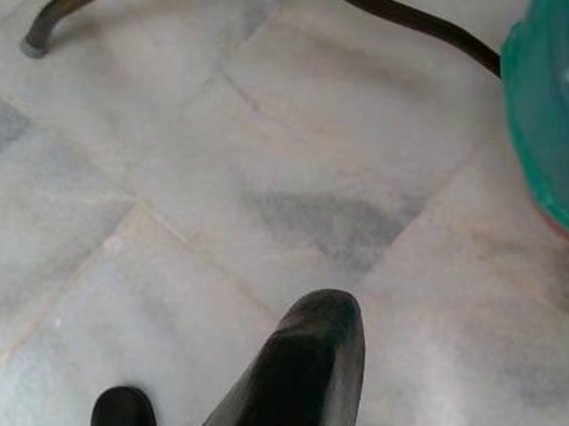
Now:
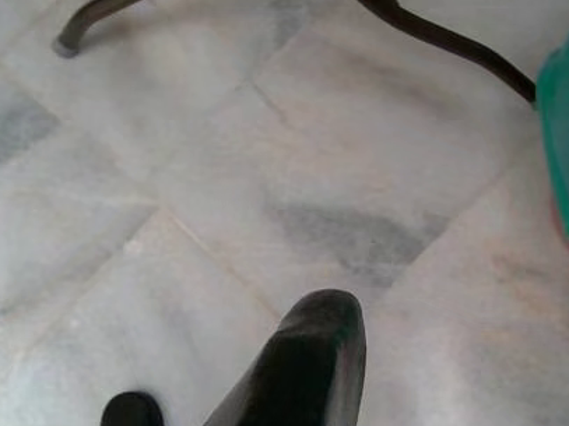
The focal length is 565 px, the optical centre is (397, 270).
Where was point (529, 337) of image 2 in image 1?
[511, 312]
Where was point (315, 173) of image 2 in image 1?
[290, 161]
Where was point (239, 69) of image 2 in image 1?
[210, 60]
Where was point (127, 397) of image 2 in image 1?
[116, 392]
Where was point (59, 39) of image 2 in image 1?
[26, 39]
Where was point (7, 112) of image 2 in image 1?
out of view
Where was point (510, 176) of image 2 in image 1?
[486, 153]
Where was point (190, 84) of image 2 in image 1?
[161, 78]
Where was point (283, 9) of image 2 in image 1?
out of view
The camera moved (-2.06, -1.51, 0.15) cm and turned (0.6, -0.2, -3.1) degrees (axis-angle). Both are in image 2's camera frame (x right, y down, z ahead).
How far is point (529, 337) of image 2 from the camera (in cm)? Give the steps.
Match in image 1: (511, 312)
Lens distortion: small
Without the rotation = (511, 312) rotated by (-0.6, 0.2, 3.1) degrees = (511, 324)
Disparity in x = 511 - 529 = -18 px
Pixels from centre = 511 - 397 = 114 px
Depth = (focal length * move right - pixels from centre * move ahead) / disparity = (565 * (-2.06) - 114 * 0.15) / (-18) = (-1163.9 - 17.1) / (-18) = -1181 / (-18) = 65.6 cm
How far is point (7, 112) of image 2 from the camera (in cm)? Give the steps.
Match in image 1: out of view, so can't triangulate
Depth by eye ≈ 71.9 cm
